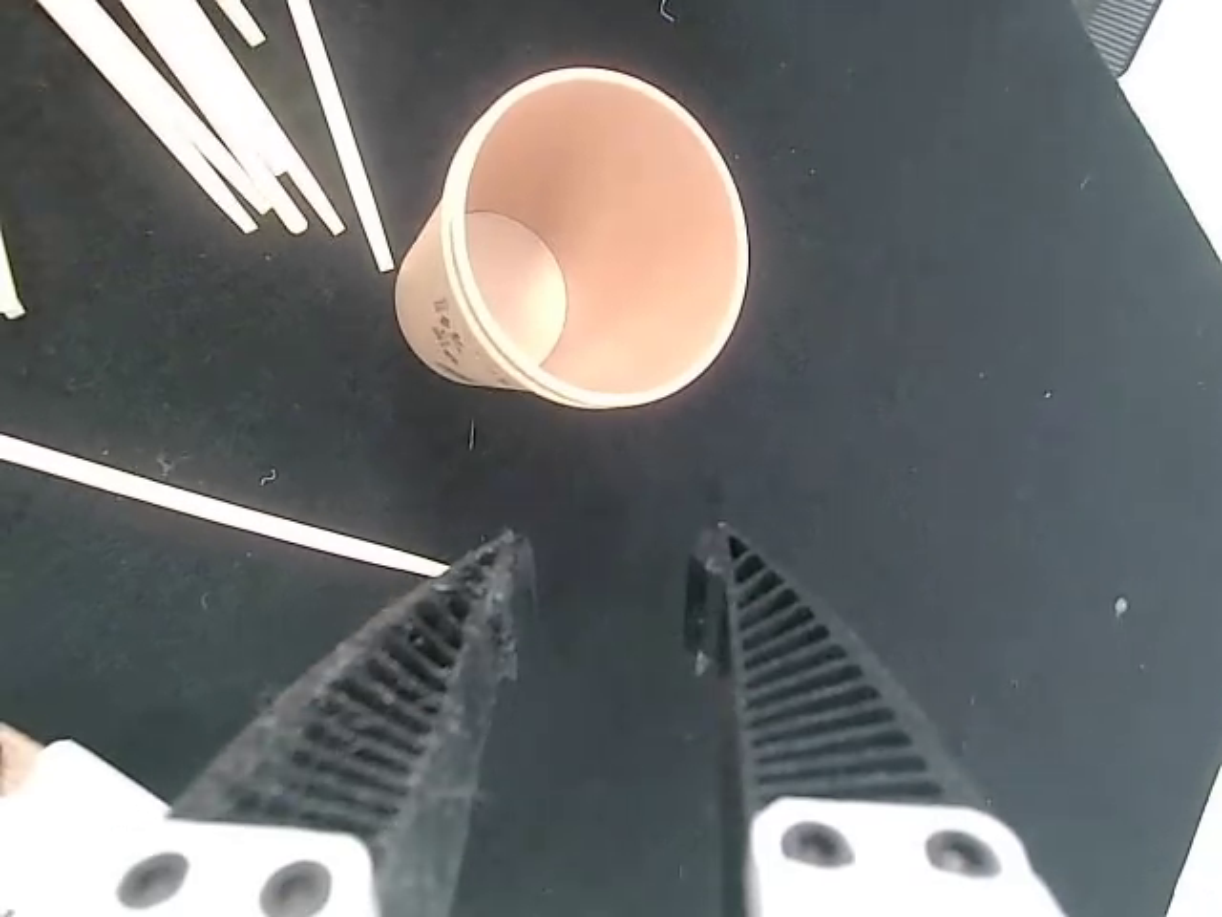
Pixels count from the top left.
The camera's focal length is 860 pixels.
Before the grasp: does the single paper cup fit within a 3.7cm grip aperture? Nope
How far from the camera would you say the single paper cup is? 26.6cm
